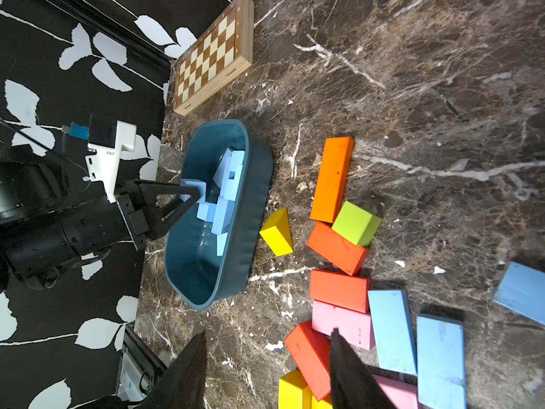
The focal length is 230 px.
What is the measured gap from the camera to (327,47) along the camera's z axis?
1.008 feet

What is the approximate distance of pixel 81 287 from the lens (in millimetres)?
548

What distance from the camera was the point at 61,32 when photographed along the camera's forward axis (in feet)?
1.746

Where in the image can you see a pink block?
(341, 324)

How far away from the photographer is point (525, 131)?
0.577ft

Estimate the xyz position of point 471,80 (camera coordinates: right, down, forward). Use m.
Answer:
(0.168, -0.097, 0.202)

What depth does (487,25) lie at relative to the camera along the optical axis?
201 mm

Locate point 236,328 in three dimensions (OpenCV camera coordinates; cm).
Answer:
(-5.4, 17.3, 33.8)

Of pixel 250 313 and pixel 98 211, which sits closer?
pixel 98 211

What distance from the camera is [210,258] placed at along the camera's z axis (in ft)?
1.314

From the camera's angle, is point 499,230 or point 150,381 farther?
point 150,381

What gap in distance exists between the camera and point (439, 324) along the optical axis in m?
0.177

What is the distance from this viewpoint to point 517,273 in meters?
0.156

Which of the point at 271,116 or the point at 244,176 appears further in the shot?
the point at 271,116

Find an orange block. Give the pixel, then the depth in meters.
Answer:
(310, 357), 0.226 meters

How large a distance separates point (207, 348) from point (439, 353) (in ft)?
1.091

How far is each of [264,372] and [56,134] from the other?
0.652 meters

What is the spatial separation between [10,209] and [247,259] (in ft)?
0.818

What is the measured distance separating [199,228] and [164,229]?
124 mm
